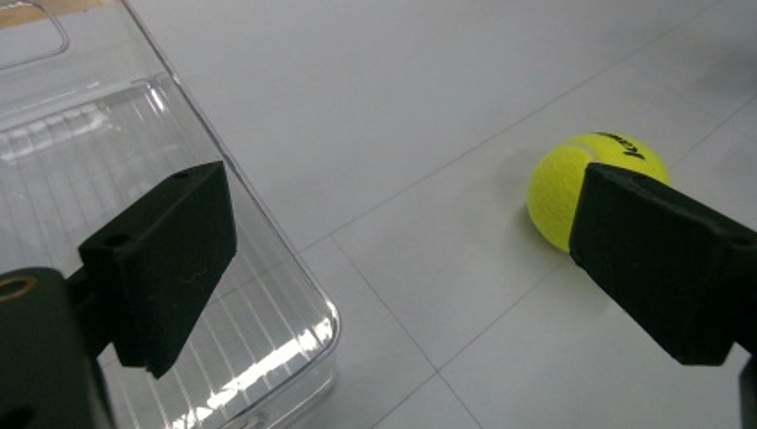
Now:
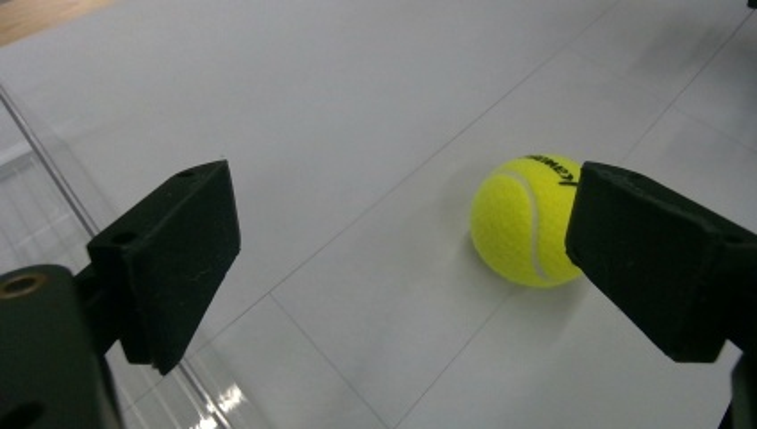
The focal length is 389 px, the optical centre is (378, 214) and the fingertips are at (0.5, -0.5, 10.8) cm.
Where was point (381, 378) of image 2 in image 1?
[430, 322]
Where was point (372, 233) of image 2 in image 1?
[429, 196]
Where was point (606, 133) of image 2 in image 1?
[658, 140]
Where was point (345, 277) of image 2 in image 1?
[402, 231]
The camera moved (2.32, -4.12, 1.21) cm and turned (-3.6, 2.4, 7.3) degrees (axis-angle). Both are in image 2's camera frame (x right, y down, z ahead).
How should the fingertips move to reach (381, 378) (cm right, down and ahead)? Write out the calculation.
Same point in image 1: (430, 322)
Lens distortion: small
Without the rotation = (430, 322) rotated by (3.6, -2.4, -7.3) degrees = (424, 289)
Disparity in y = 289 − 378 = -89 px
Pixels from centre = 289 − 214 = 75 px
Depth = (focal length × move down − pixels from centre × move ahead) / disparity = (389 × (-4.12) − 75 × 1.21) / (-89) = (-1602.68 − 90.75) / (-89) = -1693.43 / (-89) = 19.0 cm
Right of the camera = (x − centre x) × depth / focal length = (381 − 378) × 19.0 / 389 = 0.1 cm
Down from the camera = (y − centre y) × depth / focal length = (378 − 214) × 19.0 / 389 = 8.0 cm
From the fingertips = (right, down, depth) − fingertips = (0.1, 8.0, 19.0) − (0.5, -0.5, 10.8) = (-0.4, 8.5, 8.2) cm
Between the fingers? no
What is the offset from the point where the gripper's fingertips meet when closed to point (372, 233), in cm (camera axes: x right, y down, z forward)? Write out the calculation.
Same point in image 1: (429, 196)
Lens distortion: small
Without the rotation = (429, 196) rotated by (3.6, -2.4, -7.3) degrees = (409, 166)
Disparity in y = 166 − 233 = -67 px
Pixels from centre = 166 − 214 = -48 px
Depth = (focal length × move down − pixels from centre × move ahead) / disparity = (389 × (-4.12) − (-48) × 1.21) / (-67) = (-1602.68 − (-58.08)) / (-67) = -1544.6 / (-67) = 23.1 cm
Right of the camera = (x − centre x) × depth / focal length = (372 − 378) × 23.1 / 389 = -0.4 cm
Down from the camera = (y − centre y) × depth / focal length = (233 − 214) × 23.1 / 389 = 1.1 cm
From the fingertips = (right, down, depth) − fingertips = (-0.4, 1.1, 23.1) − (0.5, -0.5, 10.8) = (-0.9, 1.6, 12.3) cm
Between the fingers? no
